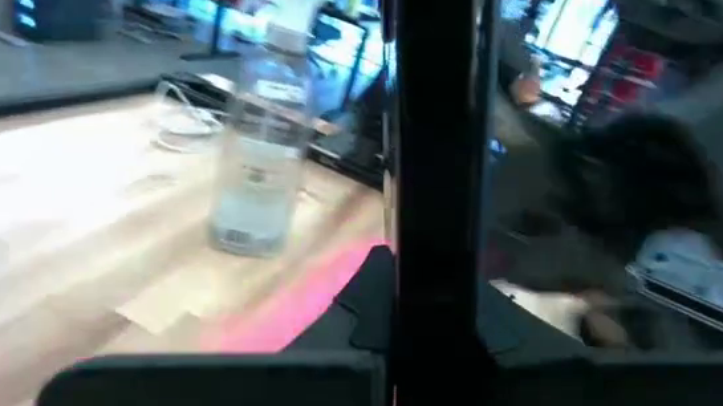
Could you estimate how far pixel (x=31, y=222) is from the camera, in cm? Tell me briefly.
The distance between the lens and pixel (x=31, y=222) is 38.6 cm.
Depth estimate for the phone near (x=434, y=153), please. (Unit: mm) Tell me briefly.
The distance from the camera to the phone near (x=434, y=153) is 62 mm.
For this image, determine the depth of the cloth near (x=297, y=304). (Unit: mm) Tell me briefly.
The estimated depth of the cloth near (x=297, y=304) from the camera is 390 mm.
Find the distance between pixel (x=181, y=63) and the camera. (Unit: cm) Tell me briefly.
Looking through the camera, pixel (x=181, y=63) is about 367.0 cm away.
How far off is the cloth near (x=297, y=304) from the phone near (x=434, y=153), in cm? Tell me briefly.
distance from the phone near (x=434, y=153) to the cloth near (x=297, y=304) is roughly 34.9 cm
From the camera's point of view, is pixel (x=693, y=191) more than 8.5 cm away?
Yes
